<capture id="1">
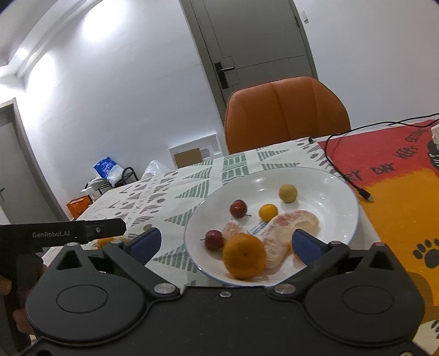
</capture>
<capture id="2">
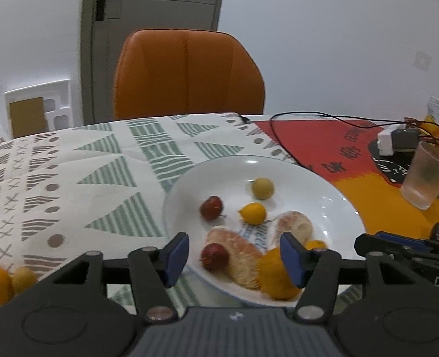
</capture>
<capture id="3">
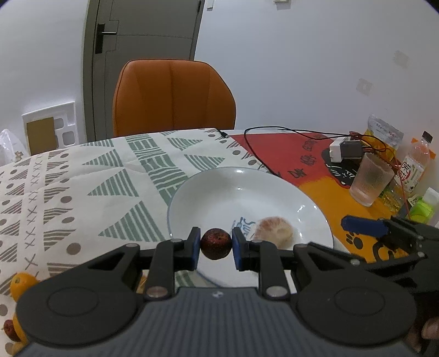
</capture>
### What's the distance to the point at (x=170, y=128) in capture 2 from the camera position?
450 mm.

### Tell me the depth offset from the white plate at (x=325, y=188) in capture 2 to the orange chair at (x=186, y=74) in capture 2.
Around 438 mm, I think.

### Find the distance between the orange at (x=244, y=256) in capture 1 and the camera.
177 mm or so.

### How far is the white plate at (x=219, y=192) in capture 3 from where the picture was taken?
Looks like 297 mm.

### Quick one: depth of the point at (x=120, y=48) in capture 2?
The camera is 1360 mm from the point at (x=120, y=48) in capture 2.

